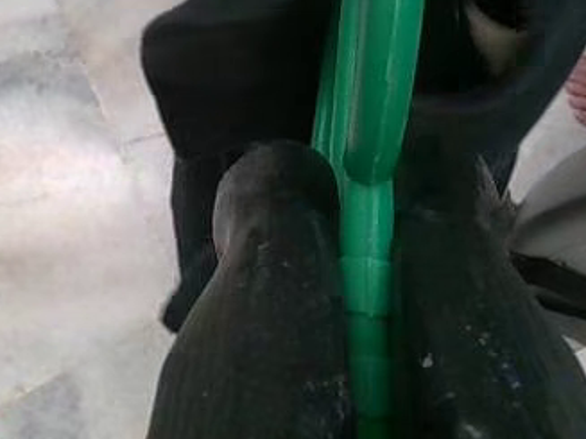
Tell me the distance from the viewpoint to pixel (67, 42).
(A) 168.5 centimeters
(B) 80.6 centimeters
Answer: (B)
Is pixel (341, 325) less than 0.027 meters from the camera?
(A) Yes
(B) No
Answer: (B)
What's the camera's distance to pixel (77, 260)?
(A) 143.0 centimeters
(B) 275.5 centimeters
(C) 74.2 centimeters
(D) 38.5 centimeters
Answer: (C)
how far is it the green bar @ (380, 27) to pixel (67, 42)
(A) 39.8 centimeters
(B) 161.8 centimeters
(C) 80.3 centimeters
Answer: (C)
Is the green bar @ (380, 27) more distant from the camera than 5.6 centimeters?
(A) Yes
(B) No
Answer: (A)
